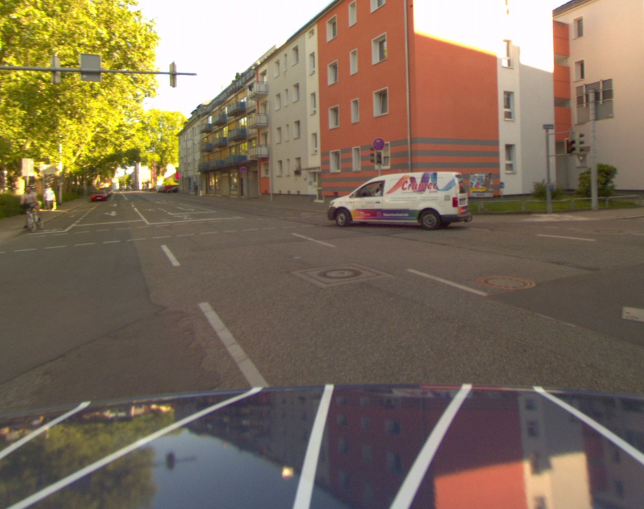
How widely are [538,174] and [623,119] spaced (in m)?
6.49

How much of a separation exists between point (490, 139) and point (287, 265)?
15807 millimetres

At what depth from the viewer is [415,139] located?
58.3ft

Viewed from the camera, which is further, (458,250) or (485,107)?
(485,107)

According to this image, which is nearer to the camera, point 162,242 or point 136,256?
point 136,256

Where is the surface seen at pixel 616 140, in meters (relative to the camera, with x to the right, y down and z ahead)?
(17.29, -6.68, 22.79)

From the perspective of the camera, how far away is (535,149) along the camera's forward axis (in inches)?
838

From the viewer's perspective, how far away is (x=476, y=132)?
19193mm

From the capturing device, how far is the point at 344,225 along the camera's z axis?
1571cm

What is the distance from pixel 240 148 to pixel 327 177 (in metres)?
21.9

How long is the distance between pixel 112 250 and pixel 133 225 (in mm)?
7549

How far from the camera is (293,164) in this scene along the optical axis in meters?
30.7

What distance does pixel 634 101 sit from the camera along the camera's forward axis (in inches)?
843

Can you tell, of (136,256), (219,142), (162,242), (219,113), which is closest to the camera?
(136,256)

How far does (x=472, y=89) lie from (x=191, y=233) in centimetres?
1459

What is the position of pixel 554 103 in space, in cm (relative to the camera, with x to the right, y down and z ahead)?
(1565, -1012, 2570)

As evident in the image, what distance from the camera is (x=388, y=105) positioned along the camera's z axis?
1907 centimetres

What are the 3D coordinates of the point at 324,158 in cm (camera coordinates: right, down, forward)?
(16, -606, 2493)

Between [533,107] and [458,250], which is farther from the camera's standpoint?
[533,107]

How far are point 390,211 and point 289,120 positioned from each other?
20462mm

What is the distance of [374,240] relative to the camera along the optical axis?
451 inches

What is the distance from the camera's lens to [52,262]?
9.87 meters

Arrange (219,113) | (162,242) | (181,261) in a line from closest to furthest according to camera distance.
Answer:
1. (181,261)
2. (162,242)
3. (219,113)
